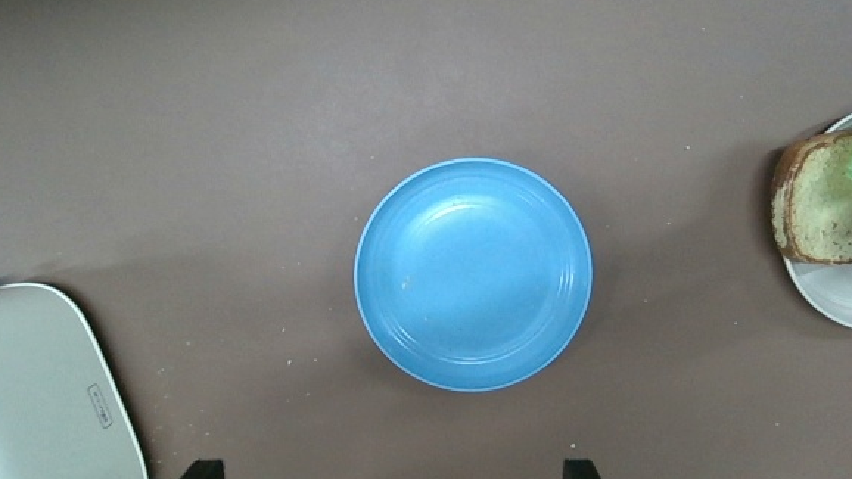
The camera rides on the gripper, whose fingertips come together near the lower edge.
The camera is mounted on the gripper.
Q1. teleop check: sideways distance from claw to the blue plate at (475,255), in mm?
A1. 47 mm right

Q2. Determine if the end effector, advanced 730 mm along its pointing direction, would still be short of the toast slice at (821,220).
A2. nope

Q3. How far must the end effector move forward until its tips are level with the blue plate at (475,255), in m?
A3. 0.329 m

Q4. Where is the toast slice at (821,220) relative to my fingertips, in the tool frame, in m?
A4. 0.322 m right, 0.065 m up and 0.297 m forward

